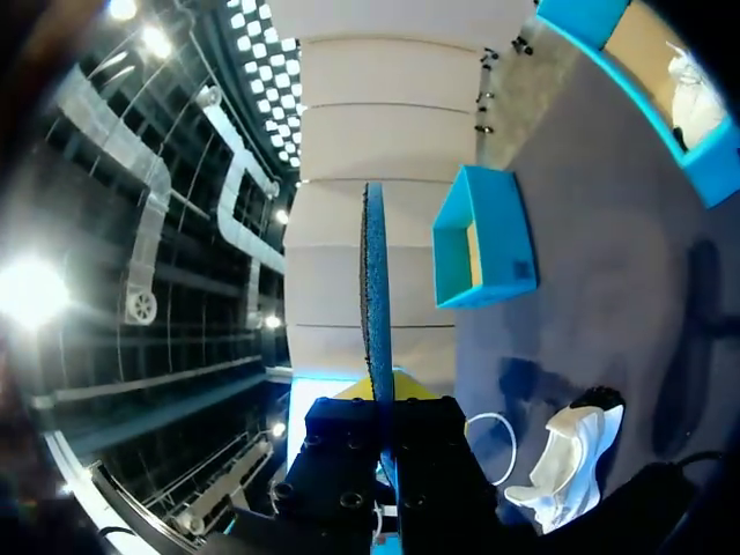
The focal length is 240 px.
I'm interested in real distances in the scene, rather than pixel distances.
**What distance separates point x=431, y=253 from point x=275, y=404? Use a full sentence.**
From point x=431, y=253 to point x=275, y=404 it is 6.25m.

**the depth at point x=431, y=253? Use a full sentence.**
The camera sees point x=431, y=253 at a depth of 1.97m.

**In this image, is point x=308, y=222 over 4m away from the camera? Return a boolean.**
false

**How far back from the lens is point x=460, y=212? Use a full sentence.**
The estimated depth of point x=460, y=212 from the camera is 0.73m.

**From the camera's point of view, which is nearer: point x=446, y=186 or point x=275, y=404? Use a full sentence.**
Weighing point x=446, y=186 against point x=275, y=404 for camera distance, the nearer is point x=446, y=186.

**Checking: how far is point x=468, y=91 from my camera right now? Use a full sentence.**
Point x=468, y=91 sits 1.77m from the camera.

